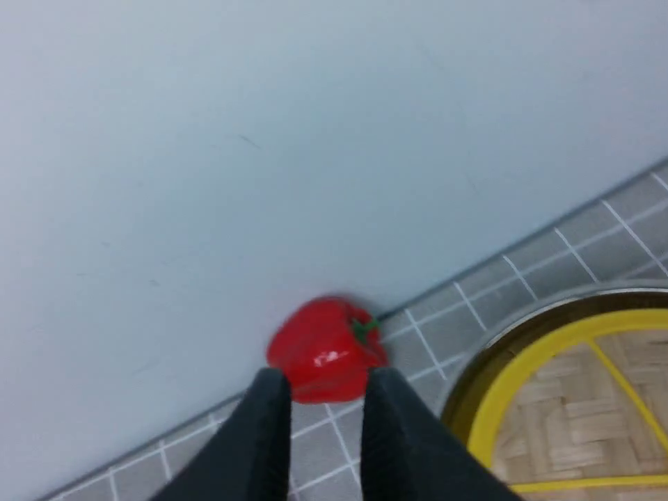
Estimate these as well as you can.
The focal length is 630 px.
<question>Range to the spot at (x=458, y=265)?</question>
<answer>Roughly 51.6 cm from the viewpoint.</answer>
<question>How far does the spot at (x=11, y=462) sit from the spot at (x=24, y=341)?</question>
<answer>roughly 14.4 cm</answer>
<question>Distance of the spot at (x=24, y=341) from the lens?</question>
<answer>Depth: 37.7 cm.</answer>
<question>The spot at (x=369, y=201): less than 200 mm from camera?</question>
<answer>no</answer>
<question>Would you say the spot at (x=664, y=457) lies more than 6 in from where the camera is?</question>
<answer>yes</answer>
